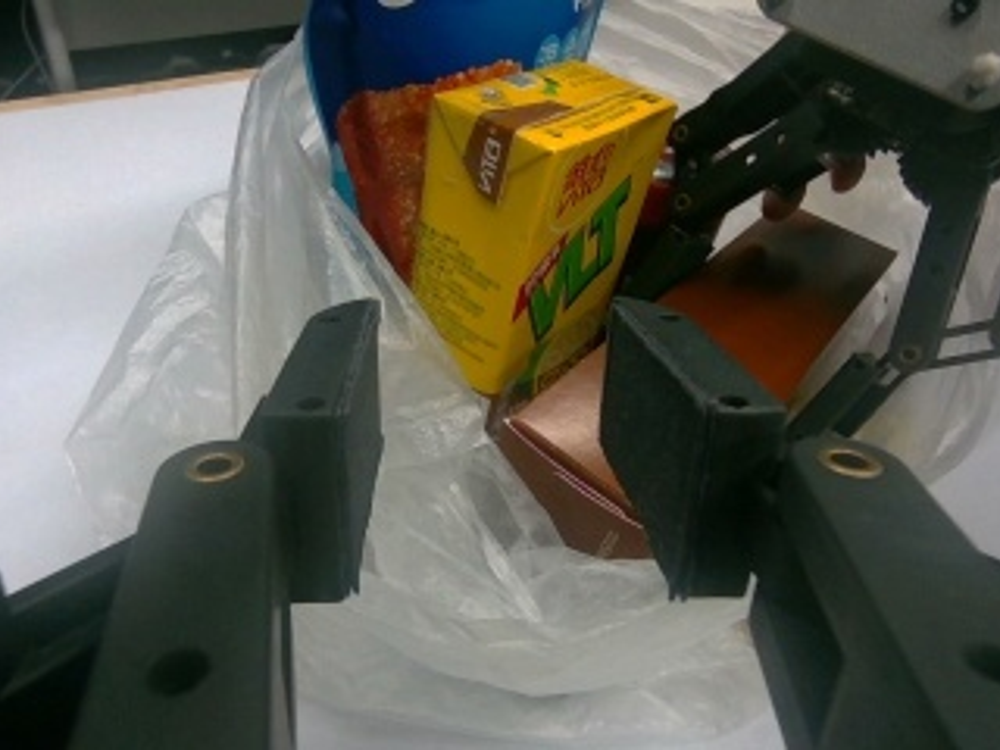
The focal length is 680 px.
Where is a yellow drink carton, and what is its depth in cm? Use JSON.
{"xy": [539, 220], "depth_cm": 17.7}
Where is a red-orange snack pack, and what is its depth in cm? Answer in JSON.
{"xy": [392, 154], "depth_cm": 20.2}
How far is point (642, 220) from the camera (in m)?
0.237
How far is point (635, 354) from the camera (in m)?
0.100
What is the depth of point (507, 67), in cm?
21.2
